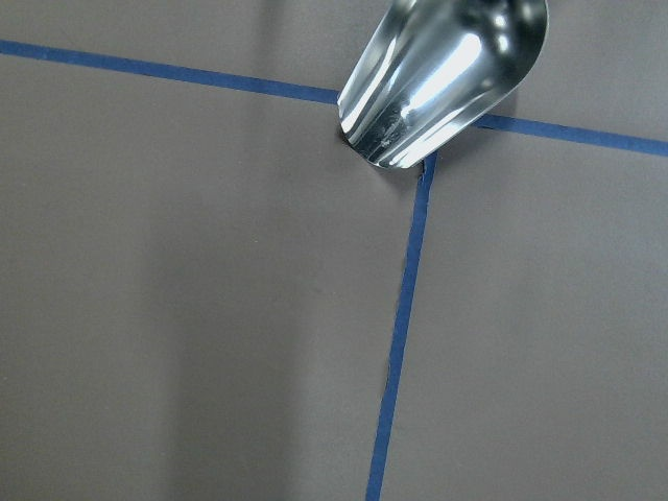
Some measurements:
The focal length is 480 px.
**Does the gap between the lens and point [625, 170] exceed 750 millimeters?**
no

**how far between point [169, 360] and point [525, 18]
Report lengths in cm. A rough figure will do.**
~34 centimeters

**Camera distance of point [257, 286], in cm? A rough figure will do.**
~35 centimeters

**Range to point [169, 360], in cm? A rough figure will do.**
~35 centimeters

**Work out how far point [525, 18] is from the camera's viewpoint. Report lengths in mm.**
~313 millimeters

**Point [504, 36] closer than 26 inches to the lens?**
yes

